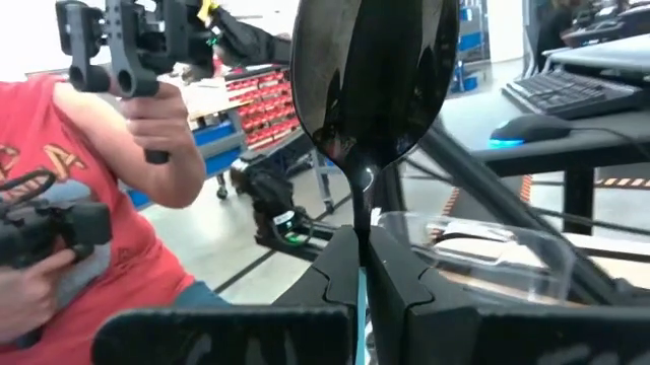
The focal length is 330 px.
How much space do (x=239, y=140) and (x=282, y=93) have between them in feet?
2.656

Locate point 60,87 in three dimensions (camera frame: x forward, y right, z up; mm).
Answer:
(585, -483, 174)

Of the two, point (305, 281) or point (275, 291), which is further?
point (275, 291)

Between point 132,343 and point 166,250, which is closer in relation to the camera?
point 132,343

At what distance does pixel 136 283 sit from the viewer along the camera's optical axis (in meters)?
0.607

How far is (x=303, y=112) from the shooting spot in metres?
0.095

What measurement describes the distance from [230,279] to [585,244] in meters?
1.957

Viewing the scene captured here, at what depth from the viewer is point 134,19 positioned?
33.9cm

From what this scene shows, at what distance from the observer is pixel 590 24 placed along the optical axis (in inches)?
111.11

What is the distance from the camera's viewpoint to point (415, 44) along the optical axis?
0.092m

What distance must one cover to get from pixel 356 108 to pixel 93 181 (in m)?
0.620

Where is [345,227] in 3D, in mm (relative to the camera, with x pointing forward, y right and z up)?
(104, 5, -14)

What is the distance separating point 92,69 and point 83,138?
0.259 m

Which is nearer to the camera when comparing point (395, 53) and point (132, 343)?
point (132, 343)

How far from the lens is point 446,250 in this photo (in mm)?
408

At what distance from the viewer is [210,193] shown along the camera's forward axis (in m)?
3.730

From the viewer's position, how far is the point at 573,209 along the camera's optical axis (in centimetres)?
105.0

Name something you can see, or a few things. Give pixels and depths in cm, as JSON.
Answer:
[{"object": "black-bowled spoon", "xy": [371, 81], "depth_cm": 9.4}]
